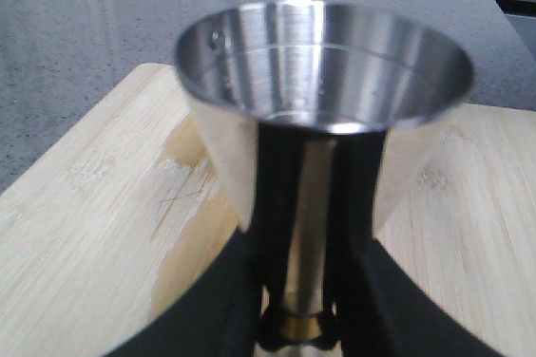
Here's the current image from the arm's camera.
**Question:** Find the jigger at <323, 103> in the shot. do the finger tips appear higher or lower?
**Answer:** lower

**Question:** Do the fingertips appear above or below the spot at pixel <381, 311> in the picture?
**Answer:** above

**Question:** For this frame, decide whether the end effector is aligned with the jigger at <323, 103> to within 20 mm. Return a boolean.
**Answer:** false

